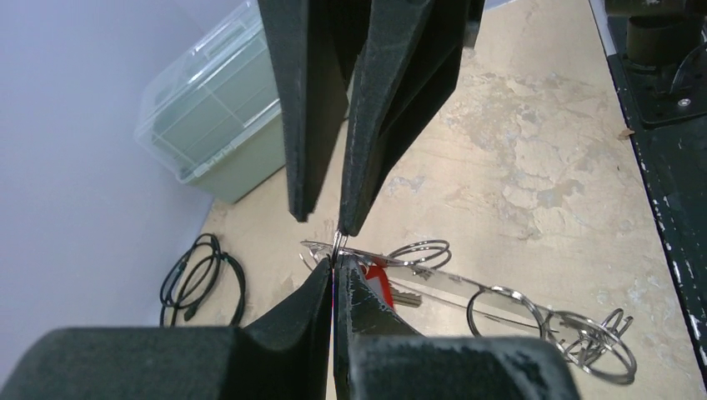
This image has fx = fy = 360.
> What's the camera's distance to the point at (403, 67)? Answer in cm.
roughly 9.9 centimetres
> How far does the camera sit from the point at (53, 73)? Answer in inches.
roughly 22.5 inches
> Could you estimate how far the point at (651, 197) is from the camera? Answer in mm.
roughly 344 millimetres
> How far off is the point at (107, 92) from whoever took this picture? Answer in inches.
roughly 25.0 inches
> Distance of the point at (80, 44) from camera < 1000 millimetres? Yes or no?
yes
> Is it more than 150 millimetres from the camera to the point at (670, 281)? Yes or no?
yes
